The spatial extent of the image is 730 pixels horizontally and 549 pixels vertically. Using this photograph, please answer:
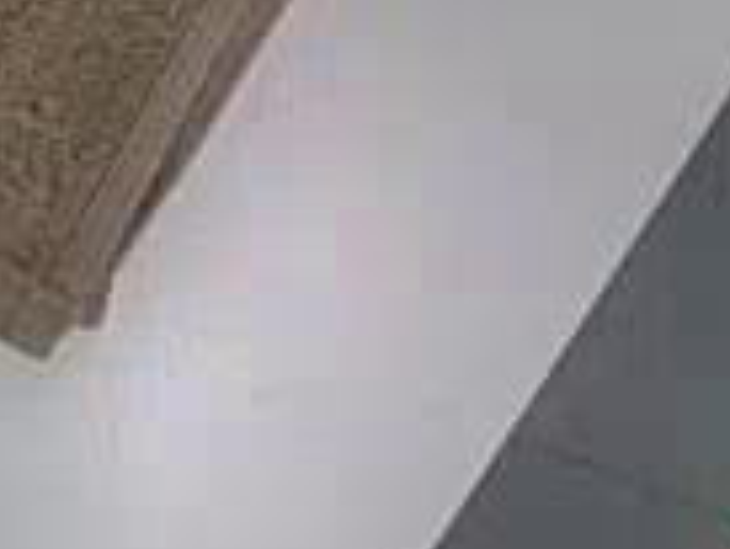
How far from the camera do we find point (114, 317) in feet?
0.869

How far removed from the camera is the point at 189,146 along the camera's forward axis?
0.791 feet

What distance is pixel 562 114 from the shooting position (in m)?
0.298

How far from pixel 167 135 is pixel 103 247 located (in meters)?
0.026

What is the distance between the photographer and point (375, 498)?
12.86 inches

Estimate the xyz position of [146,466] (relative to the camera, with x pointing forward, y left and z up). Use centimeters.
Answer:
(28.6, 5.4, -4.7)

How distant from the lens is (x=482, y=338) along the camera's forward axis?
1.046 ft

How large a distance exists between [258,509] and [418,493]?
0.050 m

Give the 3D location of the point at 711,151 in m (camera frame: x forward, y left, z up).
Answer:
(1.485, -0.447, 0.158)

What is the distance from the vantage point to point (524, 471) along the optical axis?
159.4 cm

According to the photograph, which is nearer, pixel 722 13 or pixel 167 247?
pixel 167 247

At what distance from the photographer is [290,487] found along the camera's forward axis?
0.310 metres

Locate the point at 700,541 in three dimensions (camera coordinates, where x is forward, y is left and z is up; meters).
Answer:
(1.876, -0.543, -0.431)

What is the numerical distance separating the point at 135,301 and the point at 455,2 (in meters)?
0.101

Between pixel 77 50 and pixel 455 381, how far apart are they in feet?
0.478

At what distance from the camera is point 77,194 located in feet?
0.765

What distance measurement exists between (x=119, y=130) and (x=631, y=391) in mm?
1469

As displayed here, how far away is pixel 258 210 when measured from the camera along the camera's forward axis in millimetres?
269

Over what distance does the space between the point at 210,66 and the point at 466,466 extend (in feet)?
0.504
